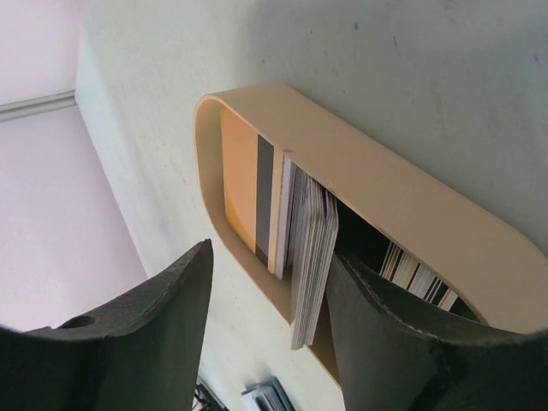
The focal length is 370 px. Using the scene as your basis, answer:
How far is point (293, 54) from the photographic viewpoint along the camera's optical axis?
0.182 metres

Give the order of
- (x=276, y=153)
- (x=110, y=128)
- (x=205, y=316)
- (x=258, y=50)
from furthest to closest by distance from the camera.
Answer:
(x=110, y=128) → (x=258, y=50) → (x=276, y=153) → (x=205, y=316)

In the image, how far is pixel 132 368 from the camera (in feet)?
0.205

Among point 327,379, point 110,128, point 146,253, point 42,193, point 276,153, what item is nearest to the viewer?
point 276,153

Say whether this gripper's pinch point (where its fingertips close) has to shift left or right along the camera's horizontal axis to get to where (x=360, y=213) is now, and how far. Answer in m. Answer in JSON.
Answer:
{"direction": "right", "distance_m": 0.029}

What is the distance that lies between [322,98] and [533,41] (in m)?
0.090

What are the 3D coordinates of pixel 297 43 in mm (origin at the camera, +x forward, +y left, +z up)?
(176, -11, 78)

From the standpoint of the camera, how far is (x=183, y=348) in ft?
0.321

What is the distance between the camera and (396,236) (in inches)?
4.14

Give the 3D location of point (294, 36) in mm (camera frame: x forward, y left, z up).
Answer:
(177, -10, 81)

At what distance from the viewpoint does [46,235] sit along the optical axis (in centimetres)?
89.3

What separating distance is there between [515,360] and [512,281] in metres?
0.073

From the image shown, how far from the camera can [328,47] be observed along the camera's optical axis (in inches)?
6.36

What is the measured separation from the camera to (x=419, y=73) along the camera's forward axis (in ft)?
0.428

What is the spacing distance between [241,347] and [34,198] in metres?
0.718

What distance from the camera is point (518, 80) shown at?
106 mm

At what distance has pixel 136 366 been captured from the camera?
0.064 m

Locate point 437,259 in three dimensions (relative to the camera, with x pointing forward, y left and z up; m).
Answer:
(0.101, -0.045, -0.015)

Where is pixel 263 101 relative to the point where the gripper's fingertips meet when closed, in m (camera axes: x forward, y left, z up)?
(0.016, 0.002, 0.064)

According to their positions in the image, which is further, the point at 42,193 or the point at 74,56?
the point at 42,193

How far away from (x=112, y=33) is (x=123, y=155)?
0.243 metres

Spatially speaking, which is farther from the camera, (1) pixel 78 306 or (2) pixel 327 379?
(1) pixel 78 306

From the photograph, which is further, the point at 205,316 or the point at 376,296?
the point at 205,316

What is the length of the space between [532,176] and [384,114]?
0.058 meters

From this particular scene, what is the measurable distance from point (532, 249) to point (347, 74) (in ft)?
0.314

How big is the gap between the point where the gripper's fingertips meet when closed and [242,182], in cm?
5.8

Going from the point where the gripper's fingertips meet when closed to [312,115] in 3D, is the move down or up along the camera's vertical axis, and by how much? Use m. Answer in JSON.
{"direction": "up", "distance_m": 0.056}
